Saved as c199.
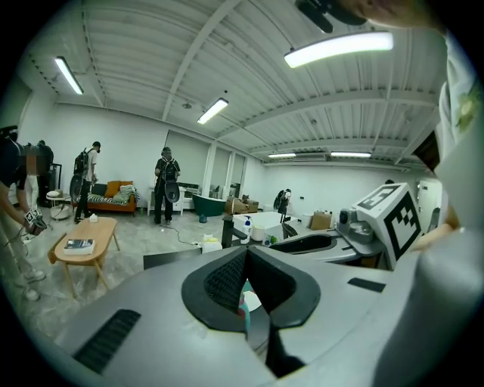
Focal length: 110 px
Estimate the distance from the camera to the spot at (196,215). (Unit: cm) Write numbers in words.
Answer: Three hundred thirty-four centimetres.
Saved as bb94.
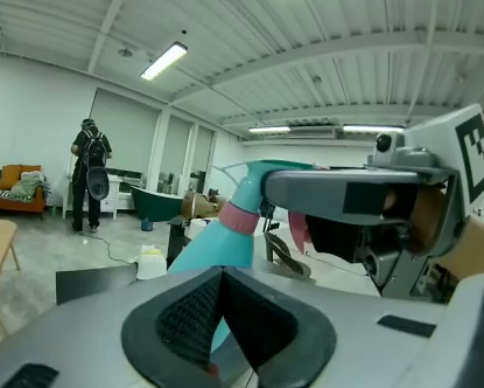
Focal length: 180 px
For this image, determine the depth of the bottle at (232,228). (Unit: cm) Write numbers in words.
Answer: Fourteen centimetres.
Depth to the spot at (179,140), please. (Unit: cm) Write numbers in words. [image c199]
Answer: Three hundred twenty-nine centimetres.
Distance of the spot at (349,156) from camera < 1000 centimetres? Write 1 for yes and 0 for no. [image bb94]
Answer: 1
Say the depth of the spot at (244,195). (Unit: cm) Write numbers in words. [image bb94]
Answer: Fourteen centimetres.
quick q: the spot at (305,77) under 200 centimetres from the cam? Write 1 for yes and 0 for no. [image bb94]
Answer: 0
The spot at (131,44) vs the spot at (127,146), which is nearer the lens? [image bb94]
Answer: The spot at (131,44).
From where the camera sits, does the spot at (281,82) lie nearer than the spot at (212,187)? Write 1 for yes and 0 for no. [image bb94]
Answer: 1
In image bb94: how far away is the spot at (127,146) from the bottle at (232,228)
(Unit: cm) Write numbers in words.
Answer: Four hundred eighteen centimetres.
